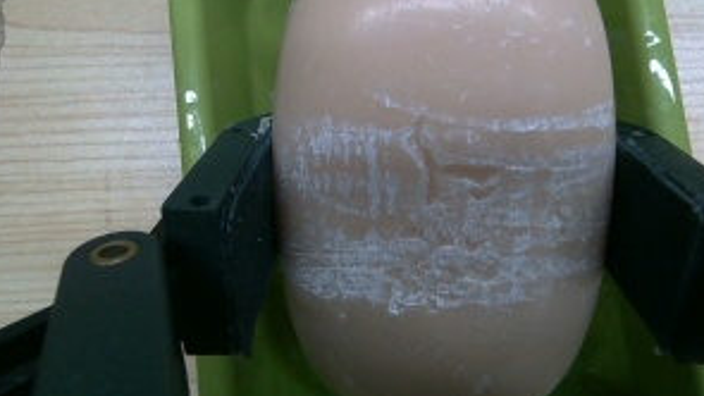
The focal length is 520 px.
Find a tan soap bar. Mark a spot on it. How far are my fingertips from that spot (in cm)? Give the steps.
Where the fingertips would meet: pixel (426, 180), depth ≈ 11.4 cm
Tan soap bar: pixel (442, 115), depth ≈ 6.6 cm
Ahead = object depth - fingertip depth = 6.6 - 11.4 = -4.8 cm
Right of the fingertips ≈ -0.2 cm
Down from the fingertips ≈ -1.1 cm
Total distance = sqrt(ahead^2 + right^2 + down^2) = sqrt((-4.8)^2 + (-0.2)^2 + (-1.1)^2) = 4.9 cm
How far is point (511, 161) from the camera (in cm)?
6.7
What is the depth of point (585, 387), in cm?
11.5
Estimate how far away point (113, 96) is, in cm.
13.7
